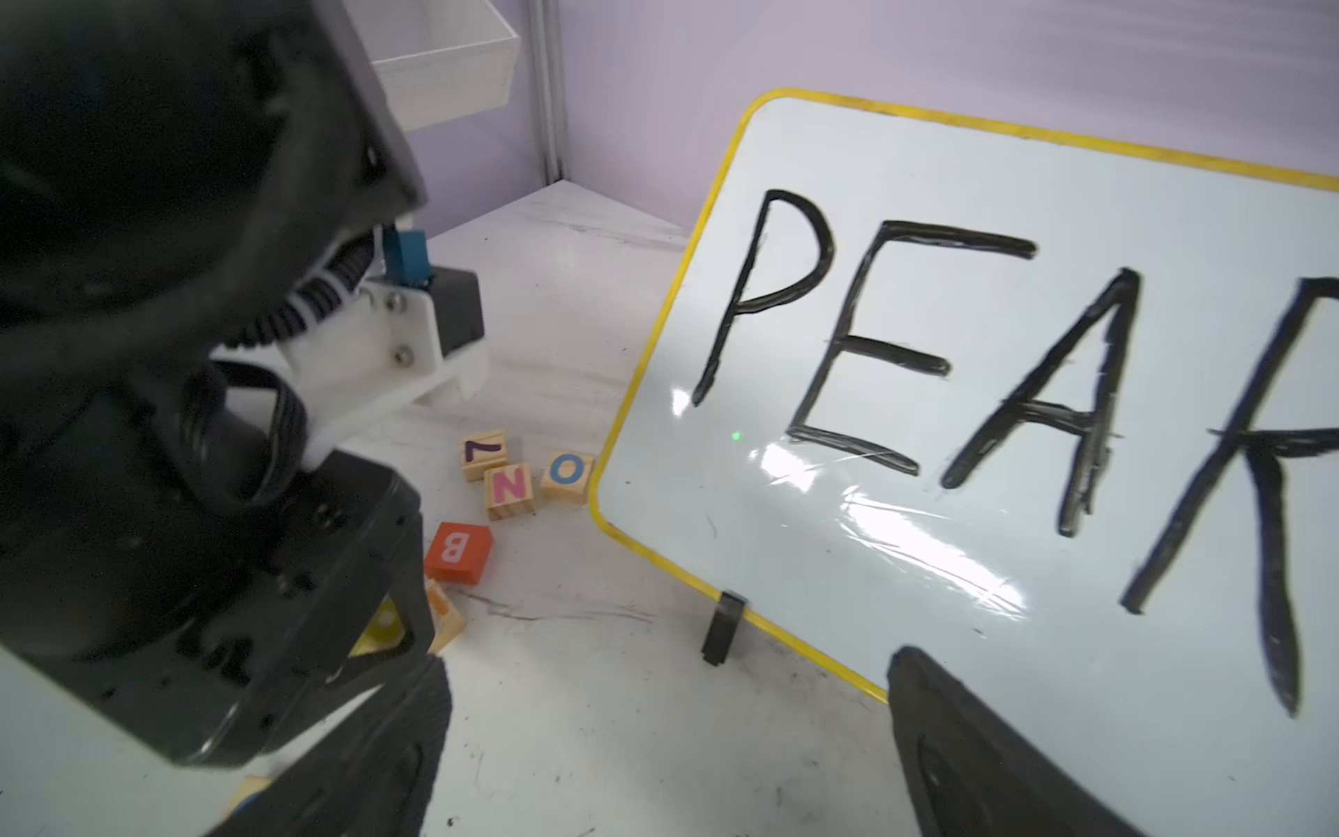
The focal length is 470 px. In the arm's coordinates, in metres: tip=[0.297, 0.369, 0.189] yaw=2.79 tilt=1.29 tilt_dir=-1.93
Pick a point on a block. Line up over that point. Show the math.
Block: pixel (462, 545)
Where the gripper would land: (647, 826)
Offset right in the image ≈ -0.115 m
Offset up in the image ≈ 0.117 m
Image right, in the arm's axes = (cos(yaw), sin(yaw)) = (cos(2.79), sin(2.79)) = (-0.939, 0.344)
Image up, in the arm's axes = (-sin(yaw), cos(yaw)) = (-0.344, -0.939)
Move = offset right * image right + offset up * image up = -0.115 * (-0.939, 0.344) + 0.117 * (-0.344, -0.939) = (0.068, -0.149) m
Target = tip + move = (0.297, 0.369) + (0.068, -0.149) = (0.365, 0.220) m
Length of the move = sqrt(0.068^2 + (-0.149)^2) = 0.164 m
Lined up before the move (within 0.02 m)? 0.164 >= 0.02, so no
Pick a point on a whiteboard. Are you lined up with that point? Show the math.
Whiteboard: pixel (872, 553)
Where the gripper would land: (647, 826)
Offset right in the image ≈ 0.110 m
Offset up in the image ≈ 0.093 m
Image right, in the arm's axes = (cos(yaw), sin(yaw)) = (cos(2.79), sin(2.79)) = (-0.939, 0.344)
Image up, in the arm's axes = (-sin(yaw), cos(yaw)) = (-0.344, -0.939)
Move = offset right * image right + offset up * image up = 0.110 * (-0.939, 0.344) + 0.093 * (-0.344, -0.939) = (-0.135, -0.049) m
Target = tip + move = (0.297, 0.369) + (-0.135, -0.049) = (0.162, 0.320) m
Length of the move = sqrt((-0.135)^2 + (-0.049)^2) = 0.144 m
Lined up (within 0.02 m)? 0.144 >= 0.02, so no
